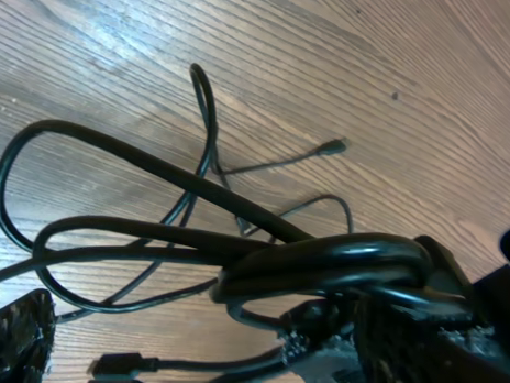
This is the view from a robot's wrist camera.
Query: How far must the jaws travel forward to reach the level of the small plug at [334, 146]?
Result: 33.1 centimetres
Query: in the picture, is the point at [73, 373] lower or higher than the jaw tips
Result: lower
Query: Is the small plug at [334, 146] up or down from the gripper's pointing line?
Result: down
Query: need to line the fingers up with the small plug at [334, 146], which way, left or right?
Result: right
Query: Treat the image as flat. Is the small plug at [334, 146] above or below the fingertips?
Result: above
